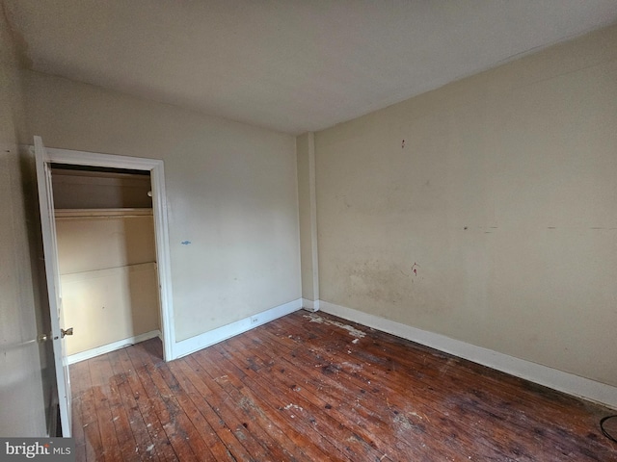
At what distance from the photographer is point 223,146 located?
10.1 ft

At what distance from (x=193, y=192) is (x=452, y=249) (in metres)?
2.84

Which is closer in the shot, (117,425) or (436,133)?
(117,425)

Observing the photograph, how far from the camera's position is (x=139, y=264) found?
10.5ft

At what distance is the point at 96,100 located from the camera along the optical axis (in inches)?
88.5

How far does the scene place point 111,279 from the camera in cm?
297

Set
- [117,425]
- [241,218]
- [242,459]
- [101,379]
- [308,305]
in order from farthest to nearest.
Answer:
[308,305]
[241,218]
[101,379]
[117,425]
[242,459]

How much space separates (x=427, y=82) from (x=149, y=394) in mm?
3814

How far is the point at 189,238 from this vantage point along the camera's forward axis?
9.38 feet

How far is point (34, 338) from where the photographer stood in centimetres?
157

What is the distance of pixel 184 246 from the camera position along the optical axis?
2820 millimetres

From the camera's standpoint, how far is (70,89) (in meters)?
2.12

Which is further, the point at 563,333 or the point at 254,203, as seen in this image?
the point at 254,203

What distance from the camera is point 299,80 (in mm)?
2297

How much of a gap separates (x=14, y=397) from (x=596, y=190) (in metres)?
3.59

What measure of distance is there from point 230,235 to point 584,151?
11.1 ft

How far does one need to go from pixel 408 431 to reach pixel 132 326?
10.3ft

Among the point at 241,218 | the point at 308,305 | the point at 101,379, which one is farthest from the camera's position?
the point at 308,305

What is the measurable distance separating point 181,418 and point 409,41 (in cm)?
326

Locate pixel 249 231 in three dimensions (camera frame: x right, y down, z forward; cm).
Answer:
(-80, 1, 343)

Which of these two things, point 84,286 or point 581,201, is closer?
point 581,201

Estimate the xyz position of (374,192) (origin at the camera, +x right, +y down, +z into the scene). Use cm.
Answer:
(83, -48, 320)

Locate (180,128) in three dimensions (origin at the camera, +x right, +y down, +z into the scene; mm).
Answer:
(-1378, -1108, 2754)
